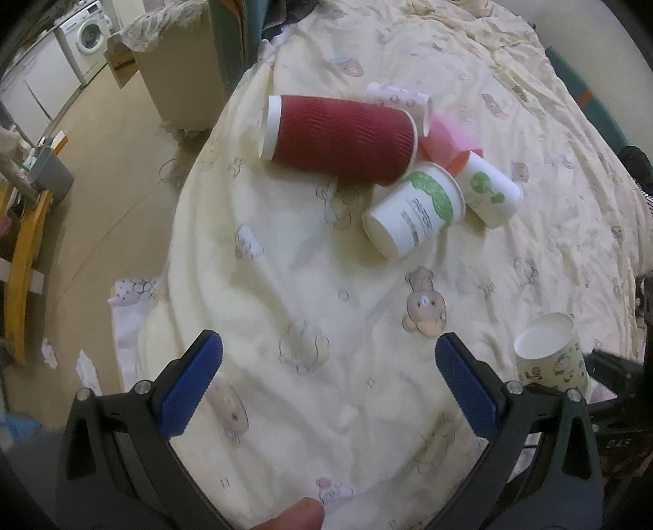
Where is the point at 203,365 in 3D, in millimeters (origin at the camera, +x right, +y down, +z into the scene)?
(-52, 43, 89)

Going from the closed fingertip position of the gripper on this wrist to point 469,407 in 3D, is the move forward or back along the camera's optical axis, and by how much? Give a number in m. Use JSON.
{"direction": "back", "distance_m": 0.061}

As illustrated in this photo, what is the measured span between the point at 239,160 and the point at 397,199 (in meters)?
0.14

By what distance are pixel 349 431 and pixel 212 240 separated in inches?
7.77

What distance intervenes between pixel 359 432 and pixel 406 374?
0.224 ft

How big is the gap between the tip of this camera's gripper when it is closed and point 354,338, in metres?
0.09

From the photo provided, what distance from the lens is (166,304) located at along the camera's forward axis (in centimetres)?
19.6

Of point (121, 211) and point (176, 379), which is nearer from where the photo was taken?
point (176, 379)

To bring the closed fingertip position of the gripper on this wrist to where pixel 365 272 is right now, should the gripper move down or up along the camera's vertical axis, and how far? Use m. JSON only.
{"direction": "up", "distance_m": 0.024}

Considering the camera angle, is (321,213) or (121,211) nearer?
(321,213)

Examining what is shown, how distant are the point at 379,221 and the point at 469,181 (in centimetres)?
12.9

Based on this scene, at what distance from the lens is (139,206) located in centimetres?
73.3

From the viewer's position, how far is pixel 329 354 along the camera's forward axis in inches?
7.60

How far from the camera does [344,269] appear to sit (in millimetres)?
230

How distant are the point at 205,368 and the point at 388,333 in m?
0.17

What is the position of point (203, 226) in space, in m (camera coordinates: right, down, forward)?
(-0.115, -0.032, 0.210)

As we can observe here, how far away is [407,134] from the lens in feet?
0.64

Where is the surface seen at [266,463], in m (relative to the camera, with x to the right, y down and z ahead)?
(-0.045, 0.147, 0.135)

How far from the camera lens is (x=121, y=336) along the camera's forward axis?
0.46 metres

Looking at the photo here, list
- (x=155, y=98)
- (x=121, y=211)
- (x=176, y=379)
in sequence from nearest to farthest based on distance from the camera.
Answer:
(x=176, y=379) < (x=155, y=98) < (x=121, y=211)

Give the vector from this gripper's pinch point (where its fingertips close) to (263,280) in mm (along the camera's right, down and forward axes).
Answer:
(-47, -21, 51)

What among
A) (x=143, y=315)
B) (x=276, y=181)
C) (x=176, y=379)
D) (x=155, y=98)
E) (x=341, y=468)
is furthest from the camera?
(x=155, y=98)

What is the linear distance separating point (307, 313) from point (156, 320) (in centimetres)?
14.4

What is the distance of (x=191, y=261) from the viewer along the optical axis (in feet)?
0.66

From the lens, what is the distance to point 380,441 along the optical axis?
0.16 meters

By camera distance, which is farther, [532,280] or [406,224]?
[532,280]

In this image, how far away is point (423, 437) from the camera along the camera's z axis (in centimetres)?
17.0
